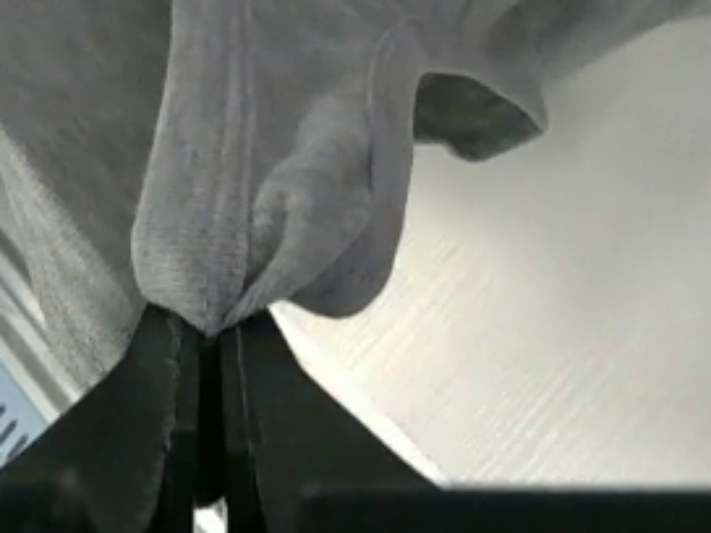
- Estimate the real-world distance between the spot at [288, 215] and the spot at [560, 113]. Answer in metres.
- 0.318 metres
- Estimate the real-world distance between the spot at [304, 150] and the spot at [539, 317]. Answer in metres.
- 0.295 metres
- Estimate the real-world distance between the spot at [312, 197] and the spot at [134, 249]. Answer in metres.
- 0.026 metres
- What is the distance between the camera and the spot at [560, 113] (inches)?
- 17.3 inches
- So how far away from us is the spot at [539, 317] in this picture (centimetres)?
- 43.2 centimetres
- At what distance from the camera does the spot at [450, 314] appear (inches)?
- 17.6 inches
